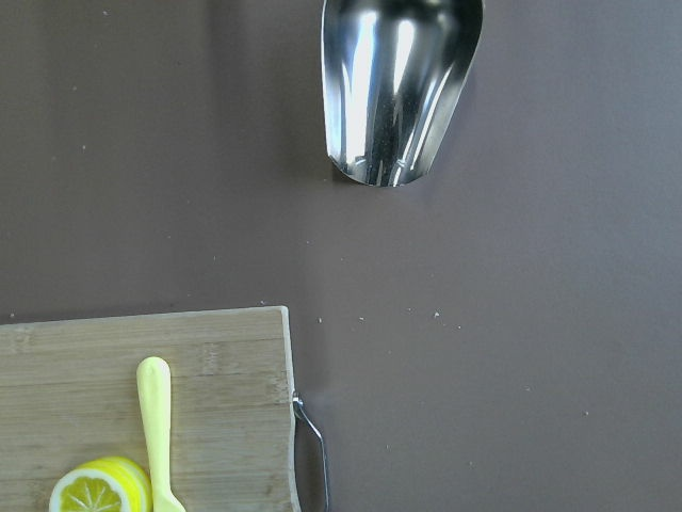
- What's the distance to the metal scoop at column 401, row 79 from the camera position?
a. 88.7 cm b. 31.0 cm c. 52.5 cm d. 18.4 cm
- b
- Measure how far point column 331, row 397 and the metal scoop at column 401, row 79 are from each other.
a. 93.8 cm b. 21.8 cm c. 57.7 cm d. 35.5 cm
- b
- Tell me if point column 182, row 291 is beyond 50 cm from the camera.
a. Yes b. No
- b
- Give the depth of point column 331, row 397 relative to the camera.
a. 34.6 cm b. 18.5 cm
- a
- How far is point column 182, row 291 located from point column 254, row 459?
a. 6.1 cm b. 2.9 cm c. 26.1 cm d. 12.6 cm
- d
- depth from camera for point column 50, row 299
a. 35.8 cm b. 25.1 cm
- a
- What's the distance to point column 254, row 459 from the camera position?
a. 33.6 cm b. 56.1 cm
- a
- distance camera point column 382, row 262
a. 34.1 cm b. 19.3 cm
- a
